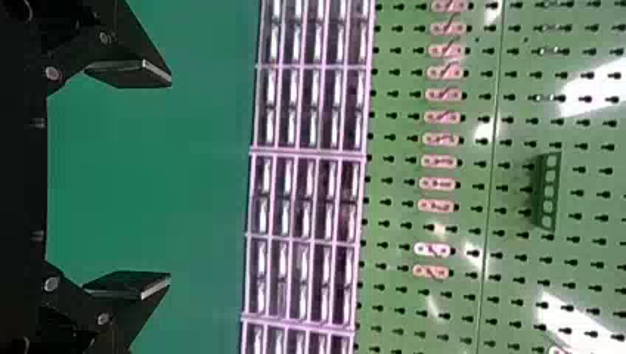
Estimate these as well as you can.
Relative to the camera, point [588, 80] sits at a depth of 66.3 cm.
Relative to the camera, point [431, 19] sits at a depth of 71.2 cm.
Relative to the camera, point [583, 115] sits at a depth of 66.6 cm.
